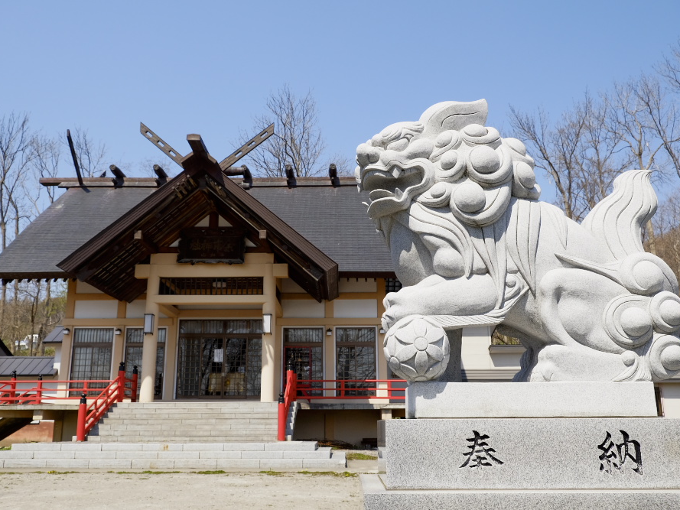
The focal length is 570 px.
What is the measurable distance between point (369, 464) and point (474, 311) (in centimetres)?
696

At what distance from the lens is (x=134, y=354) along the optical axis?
15.6 metres

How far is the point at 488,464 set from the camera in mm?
3107

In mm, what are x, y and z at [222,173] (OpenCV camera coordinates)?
(-2660, -1843, 12843)

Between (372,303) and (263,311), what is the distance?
11.1ft

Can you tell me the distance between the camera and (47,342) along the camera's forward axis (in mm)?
16573

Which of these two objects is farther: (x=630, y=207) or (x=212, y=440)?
(x=212, y=440)

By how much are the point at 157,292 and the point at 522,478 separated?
1191 centimetres

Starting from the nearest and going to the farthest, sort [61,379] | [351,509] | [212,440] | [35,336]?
1. [351,509]
2. [212,440]
3. [61,379]
4. [35,336]

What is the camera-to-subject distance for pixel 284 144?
24.5 meters

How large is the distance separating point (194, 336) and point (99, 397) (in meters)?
4.13

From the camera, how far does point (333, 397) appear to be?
14.5m

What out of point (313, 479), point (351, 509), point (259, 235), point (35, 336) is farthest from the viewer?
point (35, 336)

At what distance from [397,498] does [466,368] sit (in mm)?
12125

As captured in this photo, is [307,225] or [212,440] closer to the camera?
[212,440]

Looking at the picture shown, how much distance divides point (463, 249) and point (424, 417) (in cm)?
102

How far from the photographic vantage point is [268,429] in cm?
1108

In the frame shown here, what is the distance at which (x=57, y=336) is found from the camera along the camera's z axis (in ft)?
54.3

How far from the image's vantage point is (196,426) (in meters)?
11.2

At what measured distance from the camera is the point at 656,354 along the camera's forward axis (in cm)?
333

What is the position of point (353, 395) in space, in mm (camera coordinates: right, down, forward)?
(339, 3674, 14768)

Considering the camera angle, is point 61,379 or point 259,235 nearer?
point 259,235

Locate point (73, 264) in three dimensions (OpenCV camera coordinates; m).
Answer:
(-5.94, 0.20, 12.59)
